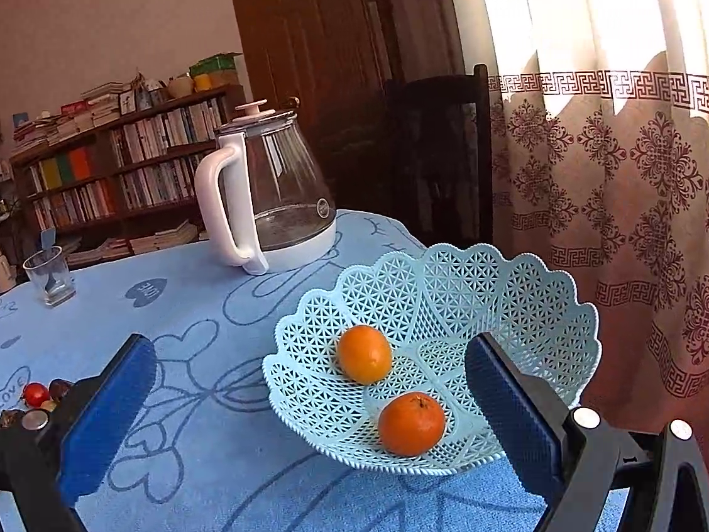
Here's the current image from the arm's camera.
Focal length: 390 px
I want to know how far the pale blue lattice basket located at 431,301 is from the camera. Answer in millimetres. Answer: Around 309 mm.
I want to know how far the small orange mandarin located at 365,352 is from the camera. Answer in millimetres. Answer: Around 253 mm.
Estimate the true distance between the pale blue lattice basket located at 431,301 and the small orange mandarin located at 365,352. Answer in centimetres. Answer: Around 8.8 cm.
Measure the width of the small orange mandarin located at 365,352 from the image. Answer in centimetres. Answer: Around 3.7 cm.
